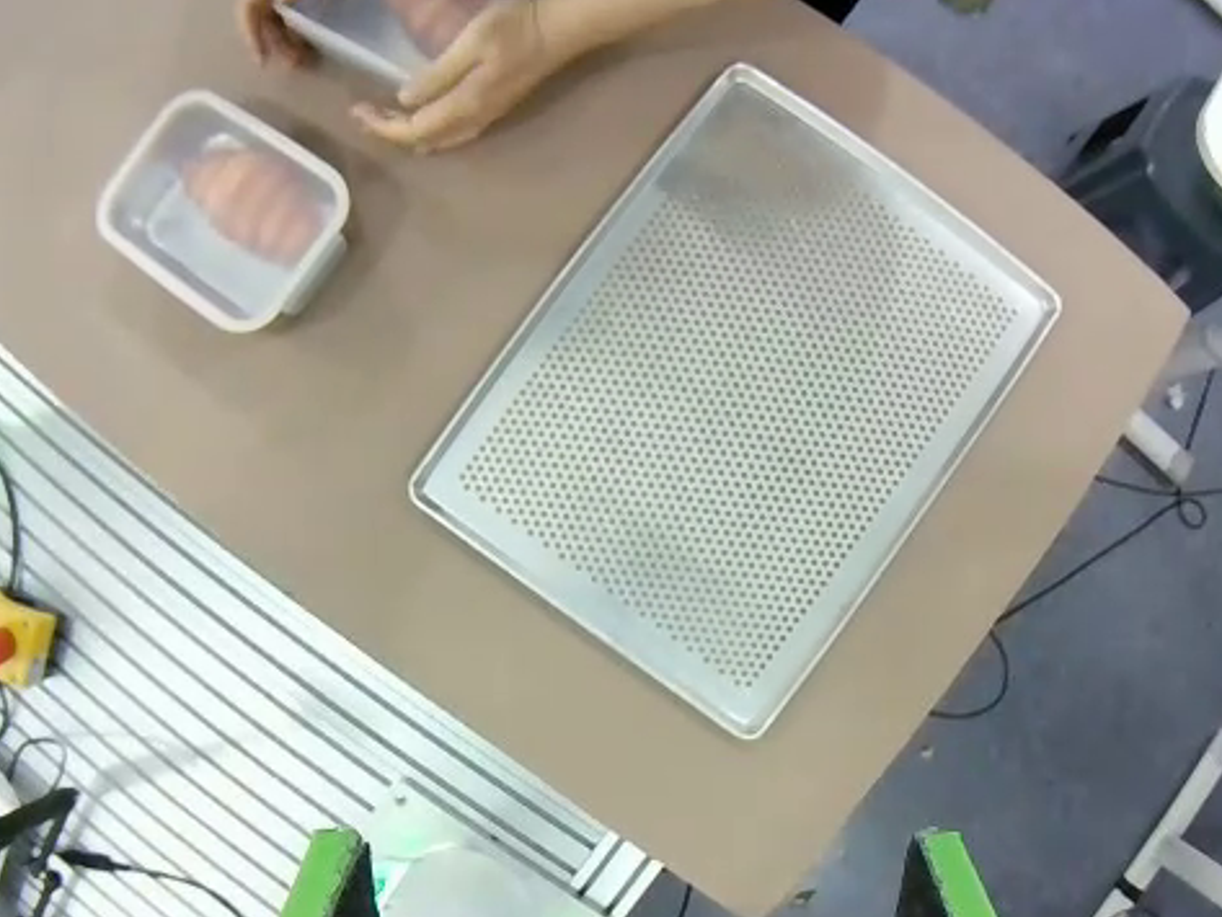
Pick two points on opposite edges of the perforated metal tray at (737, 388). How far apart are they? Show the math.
Actual span: about 30.9 cm
Edges: (563, 269), (915, 523)
Apparent span = sqrt((915 - 563)^2 + (523 - 269)^2) = 434 px
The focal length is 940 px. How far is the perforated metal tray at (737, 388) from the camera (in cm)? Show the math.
Distance = focal length * actual span / apparent span = 940 * 30.9 / 434 = 66.9 cm
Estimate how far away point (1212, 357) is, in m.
1.057
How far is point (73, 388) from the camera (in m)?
0.650
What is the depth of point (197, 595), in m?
0.801
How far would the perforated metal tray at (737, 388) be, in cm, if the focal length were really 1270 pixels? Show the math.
Distance = focal length * actual span / apparent span = 1270 * 30.9 / 434 = 90.4 cm
